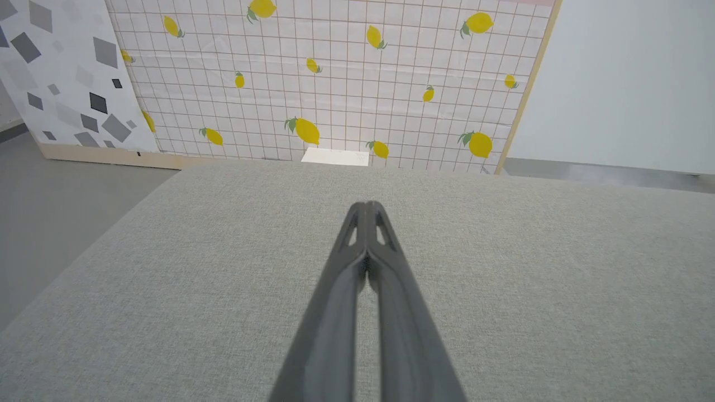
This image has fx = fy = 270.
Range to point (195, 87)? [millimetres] roughly 885 millimetres
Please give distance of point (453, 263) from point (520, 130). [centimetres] roughly 102.6 centimetres
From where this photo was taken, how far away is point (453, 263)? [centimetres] roughly 27.2 centimetres
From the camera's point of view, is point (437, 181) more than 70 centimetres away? no
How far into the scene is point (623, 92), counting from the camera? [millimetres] roughly 970 millimetres
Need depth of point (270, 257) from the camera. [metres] roughly 0.275 metres
